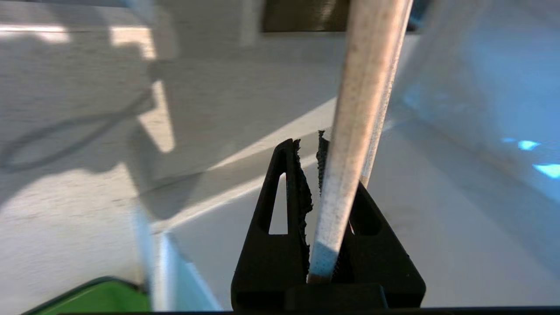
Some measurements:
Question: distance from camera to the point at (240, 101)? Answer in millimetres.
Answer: approx. 305 millimetres

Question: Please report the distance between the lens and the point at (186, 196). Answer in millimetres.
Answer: approx. 319 millimetres

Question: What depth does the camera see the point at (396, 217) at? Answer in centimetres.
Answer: approx. 39.4 centimetres

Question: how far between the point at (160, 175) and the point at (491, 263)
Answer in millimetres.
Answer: approx. 435 millimetres

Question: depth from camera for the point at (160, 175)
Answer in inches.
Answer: approx. 11.9 inches

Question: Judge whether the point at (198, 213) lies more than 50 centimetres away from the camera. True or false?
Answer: false

